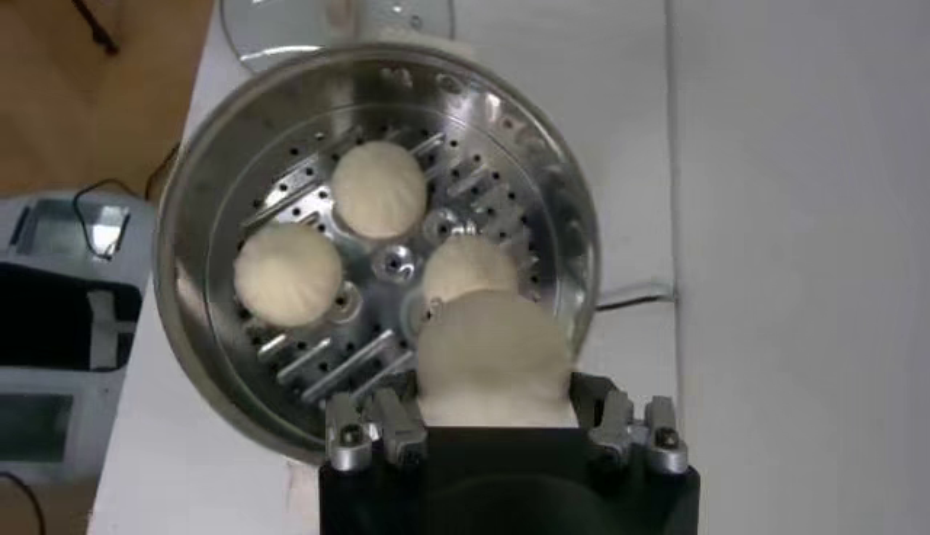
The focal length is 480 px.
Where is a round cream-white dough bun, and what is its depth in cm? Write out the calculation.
Pixel: (288, 262)
Endpoints: (234, 275), (342, 275)
Span in pixels = 342 - 234 = 108 px
Actual span ~ 7.3 cm
Distance = focal length * actual span / span in pixels = 480 * 7.3 / 108 = 32.4 cm
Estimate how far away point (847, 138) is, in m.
0.39
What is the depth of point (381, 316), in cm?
38.1
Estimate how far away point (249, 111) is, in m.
0.34
